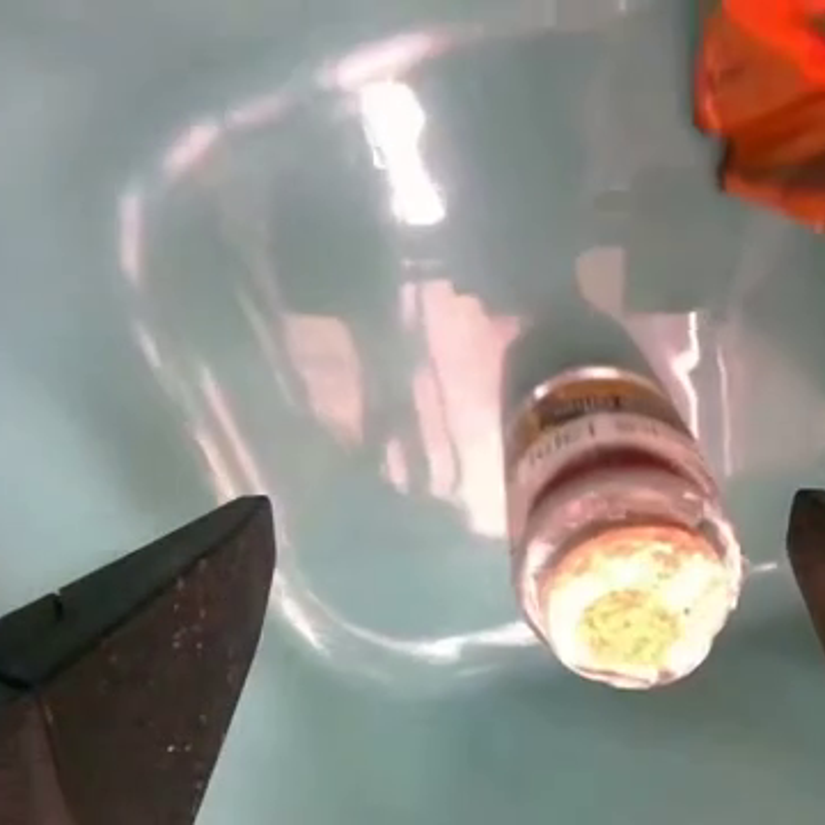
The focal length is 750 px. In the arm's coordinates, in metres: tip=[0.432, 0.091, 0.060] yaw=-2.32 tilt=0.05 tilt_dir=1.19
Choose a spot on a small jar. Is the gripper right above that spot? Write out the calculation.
Small jar: pixel (622, 539)
Spot straight below the gripper: (546, 458)
Gap right in the image ≈ 0.011 m
Gap up in the image ≈ -0.005 m
Image right, in the arm's axes = (cos(yaw), sin(yaw)) = (cos(-2.32), sin(-2.32)) = (-0.681, -0.732)
Image up, in the arm's axes = (-sin(yaw), cos(yaw)) = (0.732, -0.681)
Move = gap right · image right + gap up · image up = 0.011 · (-0.681, -0.732) + (-0.005) · (0.732, -0.681) = (-0.011, -0.005) m
Target = tip + move = (0.432, 0.091) + (-0.011, -0.005) = (0.421, 0.086) m
Distance to move = √((-0.011)² + (-0.005)²) = 0.012 m
Lined up (within 0.02 m)? 0.012 < 0.02, so yes
